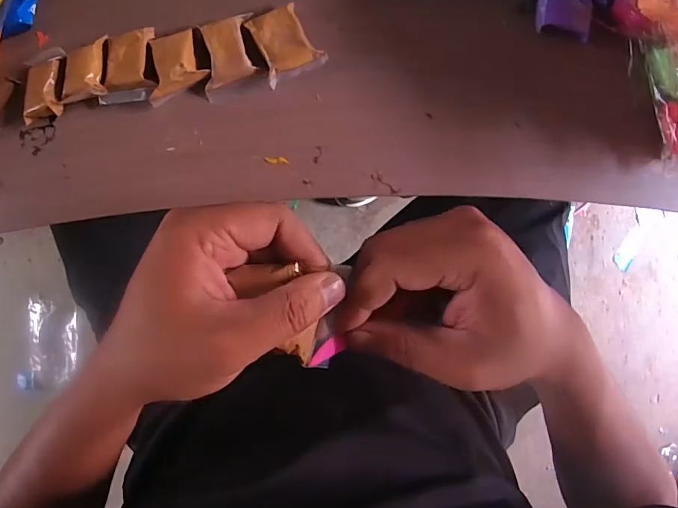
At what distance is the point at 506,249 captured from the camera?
21.1 cm

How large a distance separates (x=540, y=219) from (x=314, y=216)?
0.61 metres

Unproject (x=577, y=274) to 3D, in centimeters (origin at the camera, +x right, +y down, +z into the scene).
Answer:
(61.3, 2.6, 105.8)

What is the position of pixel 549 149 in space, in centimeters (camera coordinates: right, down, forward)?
(19.3, -9.9, 37.9)

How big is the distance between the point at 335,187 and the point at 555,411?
239 millimetres

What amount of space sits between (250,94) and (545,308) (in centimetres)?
27.6

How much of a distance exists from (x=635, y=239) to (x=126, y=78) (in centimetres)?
122.7

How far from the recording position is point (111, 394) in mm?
195

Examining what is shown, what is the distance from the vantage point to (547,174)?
1.250 feet

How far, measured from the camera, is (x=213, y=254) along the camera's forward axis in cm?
20.2

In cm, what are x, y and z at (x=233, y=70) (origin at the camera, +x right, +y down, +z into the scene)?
(-7.7, -15.0, 34.3)

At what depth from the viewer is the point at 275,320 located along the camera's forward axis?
195 mm

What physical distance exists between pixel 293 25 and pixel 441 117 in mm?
140

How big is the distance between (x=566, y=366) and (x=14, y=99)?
506mm

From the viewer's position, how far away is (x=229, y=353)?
188 mm

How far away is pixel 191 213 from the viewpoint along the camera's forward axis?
199mm

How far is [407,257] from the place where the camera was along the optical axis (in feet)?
0.70

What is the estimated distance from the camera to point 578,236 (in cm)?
105.6
